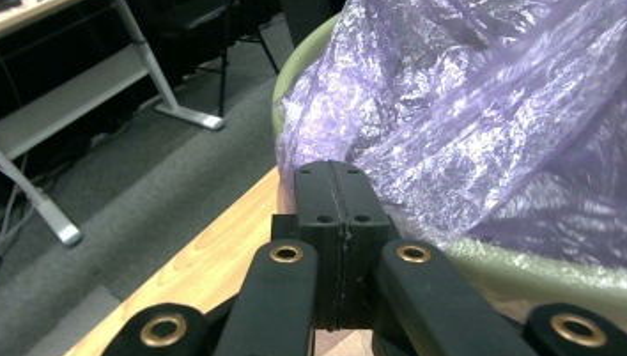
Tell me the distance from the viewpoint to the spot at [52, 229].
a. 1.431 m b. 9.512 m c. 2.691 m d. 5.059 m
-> a.
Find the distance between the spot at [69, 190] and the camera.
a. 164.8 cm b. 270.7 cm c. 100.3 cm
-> a.
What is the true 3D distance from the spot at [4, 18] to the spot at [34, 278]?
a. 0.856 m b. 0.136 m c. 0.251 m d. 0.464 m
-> a.
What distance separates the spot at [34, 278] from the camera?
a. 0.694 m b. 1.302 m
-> b.
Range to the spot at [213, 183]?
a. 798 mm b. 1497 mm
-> b.
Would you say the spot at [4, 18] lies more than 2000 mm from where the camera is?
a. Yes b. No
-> b.
